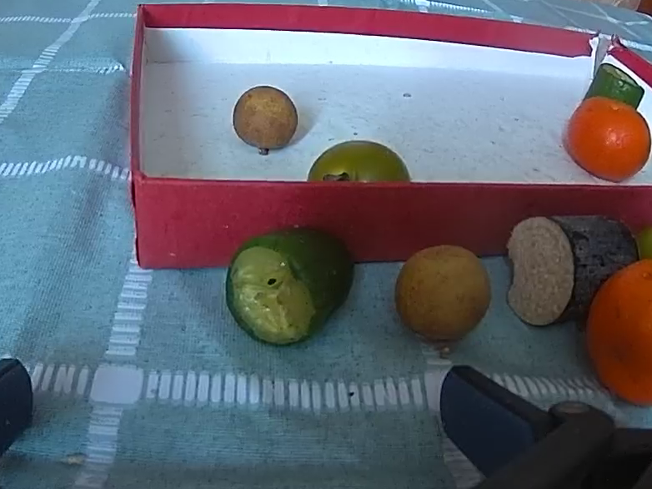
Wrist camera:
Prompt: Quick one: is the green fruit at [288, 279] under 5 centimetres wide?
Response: yes

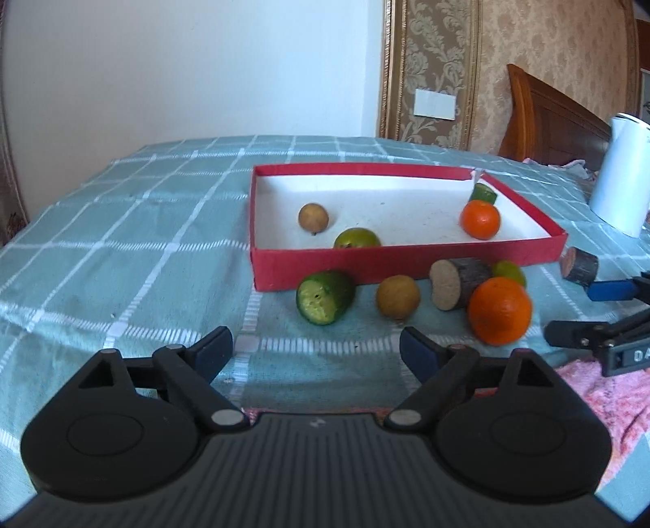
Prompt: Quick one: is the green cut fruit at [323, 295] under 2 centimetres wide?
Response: no

